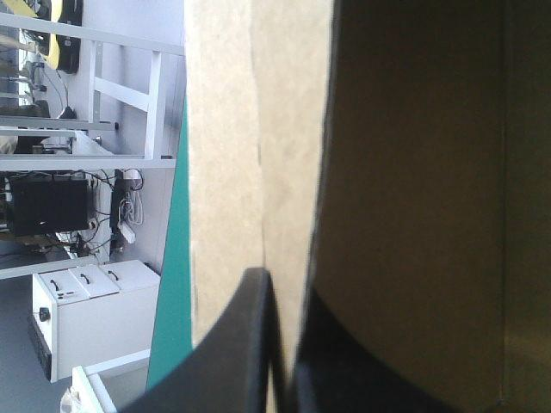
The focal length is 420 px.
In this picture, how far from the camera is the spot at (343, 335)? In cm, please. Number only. 8.2
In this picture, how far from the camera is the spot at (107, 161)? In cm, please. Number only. 241.5
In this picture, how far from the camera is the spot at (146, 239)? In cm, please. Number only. 299.0
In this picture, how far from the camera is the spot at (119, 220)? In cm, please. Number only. 333.5
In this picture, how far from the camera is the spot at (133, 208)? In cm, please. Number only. 314.0
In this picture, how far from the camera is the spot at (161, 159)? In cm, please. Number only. 261.2
